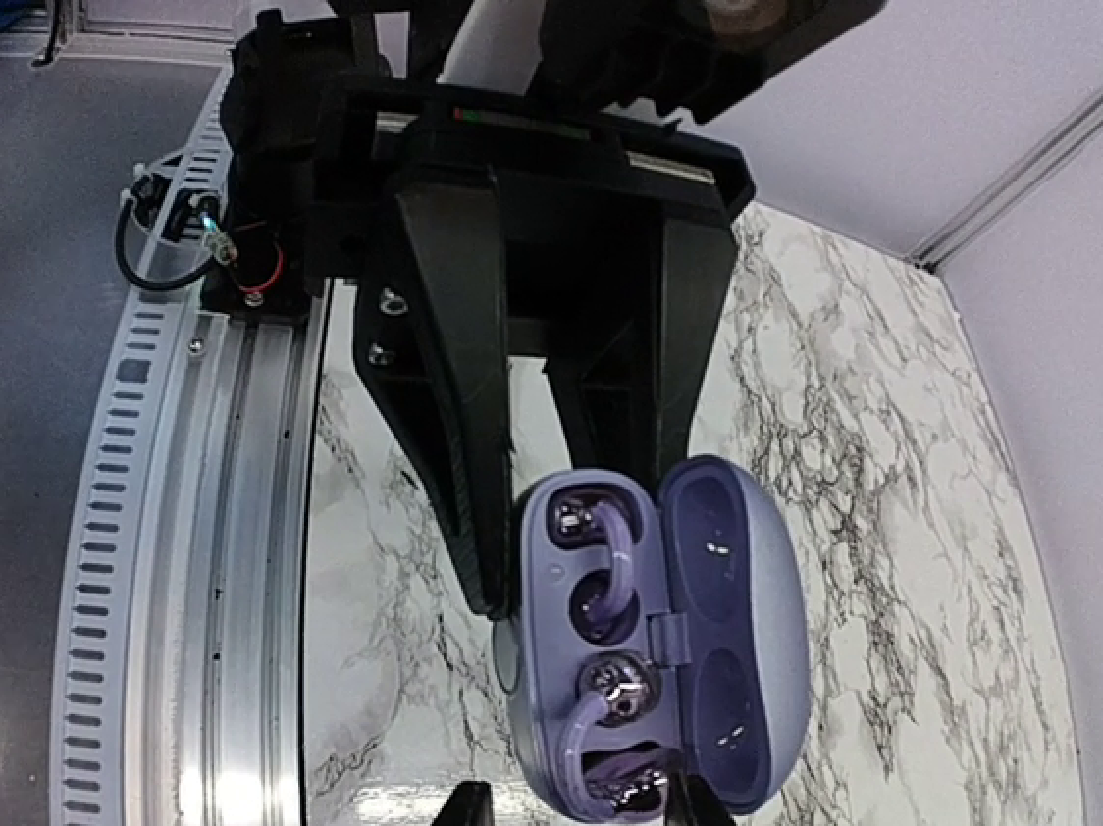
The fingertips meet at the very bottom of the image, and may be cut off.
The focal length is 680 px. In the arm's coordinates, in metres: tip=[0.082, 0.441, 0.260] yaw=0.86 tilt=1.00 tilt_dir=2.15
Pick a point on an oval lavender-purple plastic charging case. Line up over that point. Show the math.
Oval lavender-purple plastic charging case: pixel (717, 617)
Going straight down, the gripper lands at: (560, 808)
Gap right in the image ≈ 0.022 m
Gap up in the image ≈ 0.031 m
Image right, in the arm's axes = (cos(yaw), sin(yaw)) = (cos(0.86), sin(0.86)) = (0.652, 0.758)
Image up, in the arm's axes = (-sin(yaw), cos(yaw)) = (-0.758, 0.652)
Move = gap right × image right + gap up × image up = 0.022 × (0.652, 0.758) + 0.031 × (-0.758, 0.652) = (-0.009, 0.037) m
New position = tip + move = (0.082, 0.441) + (-0.009, 0.037) = (0.073, 0.478) m
Distance to move = √((-0.009)² + 0.037²) = 0.038 m
Lined up already (within 0.02 m)? 0.038 ≥ 0.02, so no
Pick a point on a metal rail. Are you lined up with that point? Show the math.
Metal rail: pixel (175, 695)
Going straight down, the gripper lands at: (560, 808)
Gap right in the image ≈ -0.102 m
Gap up in the image ≈ 0.035 m
Image right, in the arm's axes = (cos(yaw), sin(yaw)) = (cos(0.86), sin(0.86)) = (0.652, 0.758)
Image up, in the arm's axes = (-sin(yaw), cos(yaw)) = (-0.758, 0.652)
Move = gap right × image right + gap up × image up = -0.102 × (0.652, 0.758) + 0.035 × (-0.758, 0.652) = (-0.093, -0.054) m
New position = tip + move = (0.082, 0.441) + (-0.093, -0.054) = (-0.011, 0.387) m
Distance to move = √((-0.093)² + (-0.054)²) = 0.108 m
Lined up (within 0.02 m)? 0.108 ≥ 0.02, so no
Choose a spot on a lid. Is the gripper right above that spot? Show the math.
Lid: pixel (735, 577)
Going straight down, the gripper lands at: (560, 808)
Gap right in the image ≈ 0.022 m
Gap up in the image ≈ 0.036 m
Image right, in the arm's axes = (cos(yaw), sin(yaw)) = (cos(0.86), sin(0.86)) = (0.652, 0.758)
Image up, in the arm's axes = (-sin(yaw), cos(yaw)) = (-0.758, 0.652)
Move = gap right × image right + gap up × image up = 0.022 × (0.652, 0.758) + 0.036 × (-0.758, 0.652) = (-0.013, 0.040) m
New position = tip + move = (0.082, 0.441) + (-0.013, 0.040) = (0.069, 0.481) m
Distance to move = √((-0.013)² + 0.040²) = 0.042 m
Lined up (within 0.02 m)? 0.042 ≥ 0.02, so no
